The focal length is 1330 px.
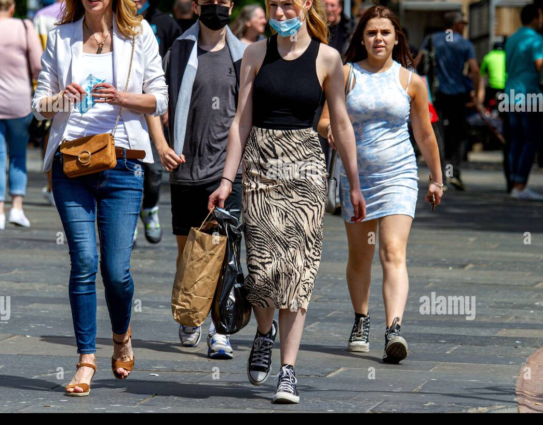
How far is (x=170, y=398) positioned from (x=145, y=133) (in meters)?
1.16

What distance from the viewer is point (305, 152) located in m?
5.66

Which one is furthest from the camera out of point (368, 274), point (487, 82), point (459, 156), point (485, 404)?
point (487, 82)

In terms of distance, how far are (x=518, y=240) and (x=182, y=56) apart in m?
5.51

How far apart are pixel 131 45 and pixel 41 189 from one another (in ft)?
32.8

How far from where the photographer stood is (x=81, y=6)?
584cm

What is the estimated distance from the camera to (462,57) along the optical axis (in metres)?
16.0

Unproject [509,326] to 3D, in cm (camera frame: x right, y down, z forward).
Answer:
(136, 65, 758)

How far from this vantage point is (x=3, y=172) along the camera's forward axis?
448 inches

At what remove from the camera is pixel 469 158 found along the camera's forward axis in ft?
79.4

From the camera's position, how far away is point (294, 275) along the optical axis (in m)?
5.62

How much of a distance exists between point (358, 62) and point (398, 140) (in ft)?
1.58

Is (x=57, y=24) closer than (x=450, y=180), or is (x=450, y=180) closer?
(x=57, y=24)

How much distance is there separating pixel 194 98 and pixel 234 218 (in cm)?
124

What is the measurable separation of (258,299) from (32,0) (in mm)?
24150

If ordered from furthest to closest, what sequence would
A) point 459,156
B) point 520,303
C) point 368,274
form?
1. point 459,156
2. point 520,303
3. point 368,274

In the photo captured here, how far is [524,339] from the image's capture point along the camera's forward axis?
7.16 meters

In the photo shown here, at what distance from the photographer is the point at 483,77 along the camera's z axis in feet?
60.2

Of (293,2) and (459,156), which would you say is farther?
(459,156)

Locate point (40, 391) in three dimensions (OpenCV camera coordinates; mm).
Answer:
(-980, 758, 5657)

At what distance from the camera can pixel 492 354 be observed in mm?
6741

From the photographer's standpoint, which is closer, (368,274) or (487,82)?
(368,274)

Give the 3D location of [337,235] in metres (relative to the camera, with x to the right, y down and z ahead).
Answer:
(0.59, 0.21, 11.86)
